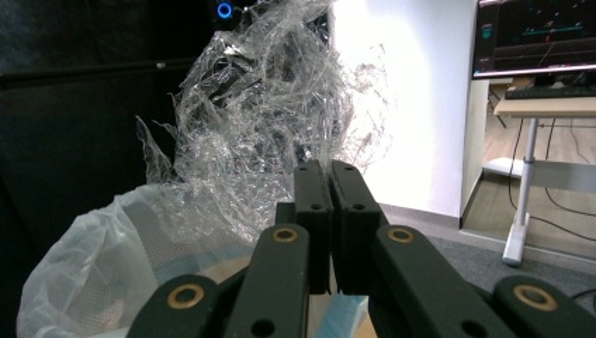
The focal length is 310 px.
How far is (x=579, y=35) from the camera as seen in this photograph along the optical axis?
125.0 cm

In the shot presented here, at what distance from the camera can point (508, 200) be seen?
1876mm

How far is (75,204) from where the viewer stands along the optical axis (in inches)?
40.87

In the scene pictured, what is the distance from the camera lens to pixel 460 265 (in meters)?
1.430

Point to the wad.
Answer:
[271, 106]

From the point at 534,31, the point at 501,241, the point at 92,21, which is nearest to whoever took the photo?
the point at 92,21

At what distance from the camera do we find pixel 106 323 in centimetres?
27.4

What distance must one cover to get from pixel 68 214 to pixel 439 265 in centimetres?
126.4

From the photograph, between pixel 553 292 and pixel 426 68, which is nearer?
pixel 553 292

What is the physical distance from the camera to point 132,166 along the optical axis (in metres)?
1.163

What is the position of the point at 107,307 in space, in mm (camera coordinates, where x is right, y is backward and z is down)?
(-174, -277, 127)

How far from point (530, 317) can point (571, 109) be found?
4.644 feet

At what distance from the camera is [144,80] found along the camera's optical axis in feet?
3.718

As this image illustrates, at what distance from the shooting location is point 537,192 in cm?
191.6

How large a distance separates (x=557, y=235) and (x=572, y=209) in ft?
1.082

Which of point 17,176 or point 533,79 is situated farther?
point 533,79

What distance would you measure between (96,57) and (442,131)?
153.6 centimetres

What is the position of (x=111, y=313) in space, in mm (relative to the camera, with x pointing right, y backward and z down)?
(-171, -280, 134)
